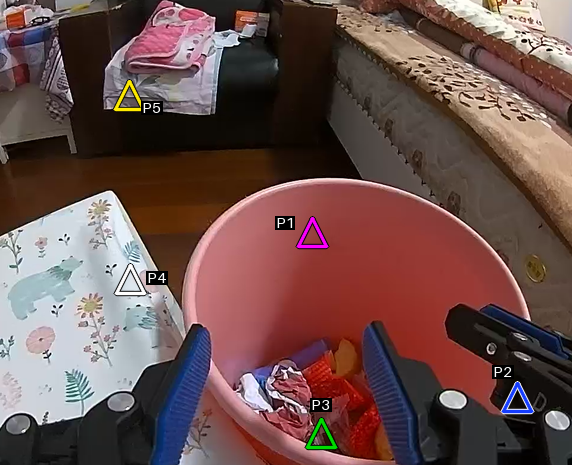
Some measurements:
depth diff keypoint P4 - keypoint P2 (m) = 0.151
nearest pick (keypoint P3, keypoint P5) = keypoint P3
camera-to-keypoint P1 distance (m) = 0.307
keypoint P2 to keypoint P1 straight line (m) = 0.231
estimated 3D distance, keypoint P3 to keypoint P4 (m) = 0.214
